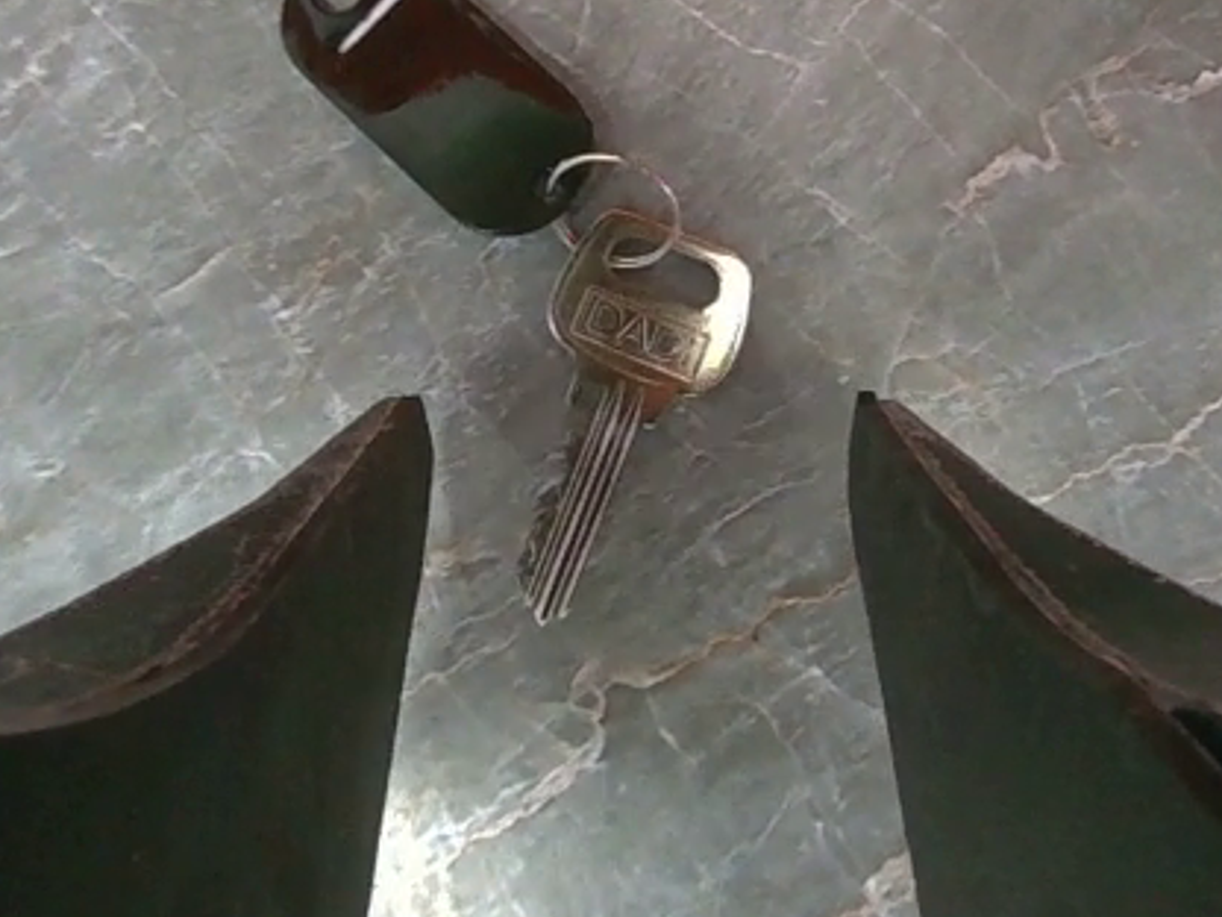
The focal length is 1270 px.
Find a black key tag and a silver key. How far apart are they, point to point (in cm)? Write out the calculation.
Black key tag: pixel (424, 72), depth: about 16.4 cm
Silver key: pixel (656, 345), depth: about 16.4 cm
Difference across the image: about 4.6 cm
Depth difference = 16.4 - 16.4 = 0.0 cm
Straight-line distance = sqrt(difference across the image^2 + depth difference^2) = sqrt(4.6^2 + 0.0^2) = 4.6 cm
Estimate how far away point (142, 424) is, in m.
0.166
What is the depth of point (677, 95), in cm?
16.8
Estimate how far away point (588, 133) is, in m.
0.164
